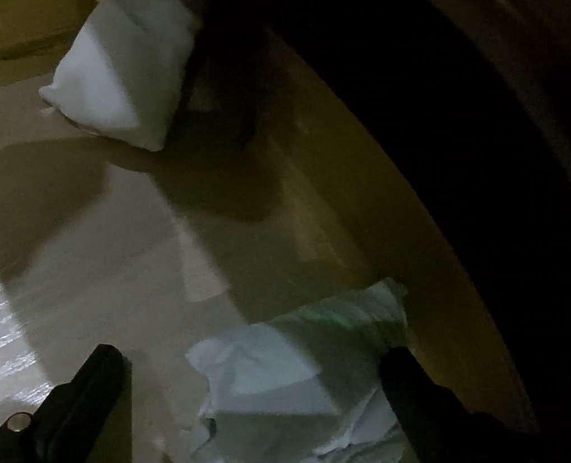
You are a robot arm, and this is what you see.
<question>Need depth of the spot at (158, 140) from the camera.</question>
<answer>154 mm</answer>
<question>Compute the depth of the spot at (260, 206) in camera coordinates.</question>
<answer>184 mm</answer>
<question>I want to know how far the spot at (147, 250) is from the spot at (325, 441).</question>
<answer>104 mm</answer>
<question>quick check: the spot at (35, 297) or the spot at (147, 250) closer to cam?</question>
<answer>the spot at (35, 297)</answer>
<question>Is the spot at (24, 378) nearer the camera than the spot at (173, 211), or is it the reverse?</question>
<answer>the spot at (24, 378)</answer>
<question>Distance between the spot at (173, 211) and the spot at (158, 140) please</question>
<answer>35 mm</answer>
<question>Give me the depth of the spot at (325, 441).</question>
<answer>103 mm</answer>
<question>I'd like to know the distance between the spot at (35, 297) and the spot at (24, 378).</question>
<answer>32 mm</answer>
